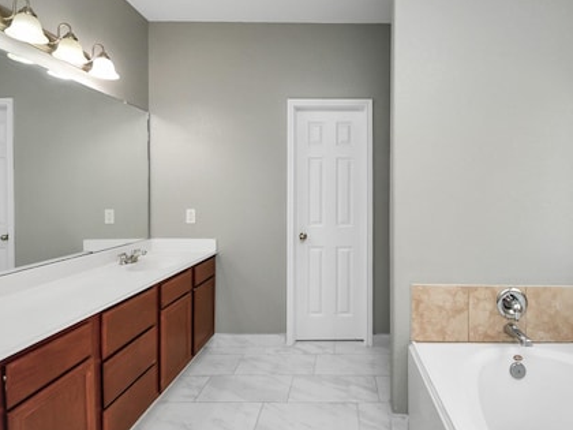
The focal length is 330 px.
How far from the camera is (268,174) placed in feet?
9.19

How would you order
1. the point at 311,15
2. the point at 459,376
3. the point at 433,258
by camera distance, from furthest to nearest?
the point at 311,15 → the point at 433,258 → the point at 459,376

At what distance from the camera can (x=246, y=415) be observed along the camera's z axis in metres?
2.08

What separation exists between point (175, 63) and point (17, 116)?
1.33m

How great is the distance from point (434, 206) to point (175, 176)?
6.92ft

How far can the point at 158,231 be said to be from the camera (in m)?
2.96

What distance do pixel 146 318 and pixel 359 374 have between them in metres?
1.43

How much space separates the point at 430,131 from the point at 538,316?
1156mm

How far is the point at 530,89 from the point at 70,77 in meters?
2.65

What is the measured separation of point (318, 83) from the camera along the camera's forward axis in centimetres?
266

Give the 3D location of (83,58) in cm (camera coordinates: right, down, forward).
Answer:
(-118, -96, 216)

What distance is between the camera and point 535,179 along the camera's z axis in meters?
1.56

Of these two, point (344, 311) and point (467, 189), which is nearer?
point (467, 189)

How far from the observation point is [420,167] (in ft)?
5.47

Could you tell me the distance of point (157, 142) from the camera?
291 cm

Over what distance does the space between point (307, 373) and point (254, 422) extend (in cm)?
55

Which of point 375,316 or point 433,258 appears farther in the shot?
point 375,316

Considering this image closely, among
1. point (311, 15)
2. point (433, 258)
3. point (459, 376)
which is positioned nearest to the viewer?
point (459, 376)

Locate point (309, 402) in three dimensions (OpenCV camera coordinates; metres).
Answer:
(0.17, 1.13, 2.13)

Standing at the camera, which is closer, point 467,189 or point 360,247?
point 467,189

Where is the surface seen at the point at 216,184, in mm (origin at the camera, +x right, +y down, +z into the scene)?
(-537, -267, 2871)

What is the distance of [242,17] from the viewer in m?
2.63

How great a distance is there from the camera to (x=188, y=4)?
2.53m
